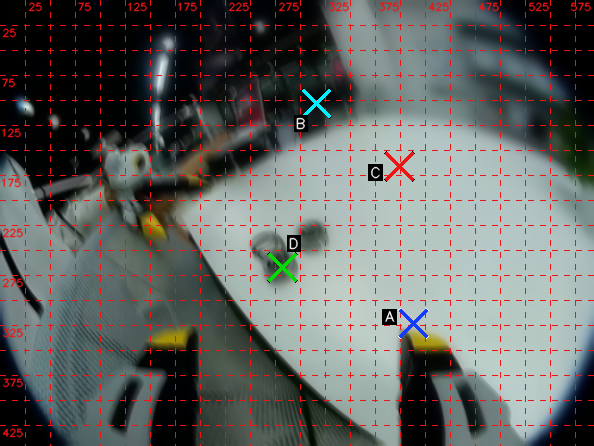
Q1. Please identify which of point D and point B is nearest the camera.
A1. point D

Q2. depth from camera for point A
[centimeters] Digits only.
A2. 14.7

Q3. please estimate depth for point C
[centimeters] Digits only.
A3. 36.5

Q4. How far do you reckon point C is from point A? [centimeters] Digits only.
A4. 33.6

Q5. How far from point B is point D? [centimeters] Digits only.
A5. 298.9

